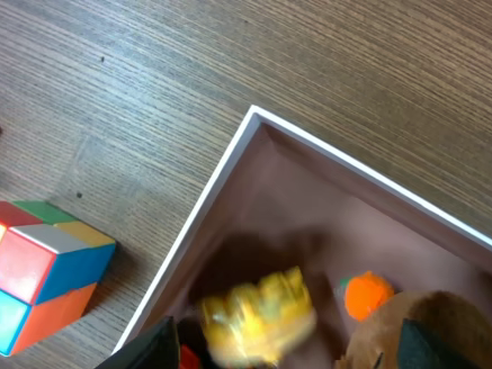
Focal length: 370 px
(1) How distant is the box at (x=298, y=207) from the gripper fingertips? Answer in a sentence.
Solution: The gap from the gripper tips to the box at (x=298, y=207) is around 0.105 m.
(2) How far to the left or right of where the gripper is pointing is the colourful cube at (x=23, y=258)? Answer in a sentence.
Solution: Measured left/right from the fingertips, the colourful cube at (x=23, y=258) sits 0.112 m left.
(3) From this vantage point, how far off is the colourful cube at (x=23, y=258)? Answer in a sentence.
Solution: The colourful cube at (x=23, y=258) appears at a camera distance of 0.151 m.
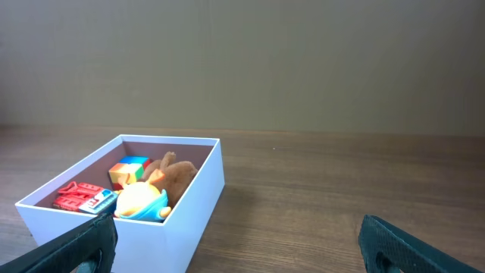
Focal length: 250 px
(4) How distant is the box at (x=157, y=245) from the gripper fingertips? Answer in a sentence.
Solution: The gap from the gripper tips to the box is around 0.186 m.
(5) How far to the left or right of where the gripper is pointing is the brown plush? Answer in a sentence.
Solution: Measured left/right from the fingertips, the brown plush sits 0.080 m left.
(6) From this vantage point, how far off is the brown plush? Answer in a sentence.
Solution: The brown plush appears at a camera distance of 0.324 m.
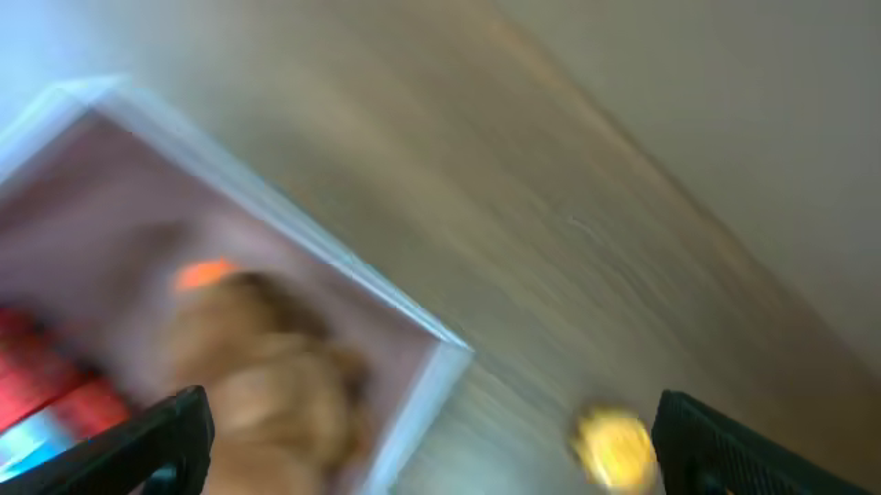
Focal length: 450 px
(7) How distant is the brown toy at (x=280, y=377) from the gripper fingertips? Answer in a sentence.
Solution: The gap from the gripper tips to the brown toy at (x=280, y=377) is around 0.121 m.
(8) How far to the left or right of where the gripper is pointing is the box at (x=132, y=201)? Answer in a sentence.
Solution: Measured left/right from the fingertips, the box sits 0.172 m left.
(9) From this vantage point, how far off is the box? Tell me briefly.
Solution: The box appears at a camera distance of 0.250 m.
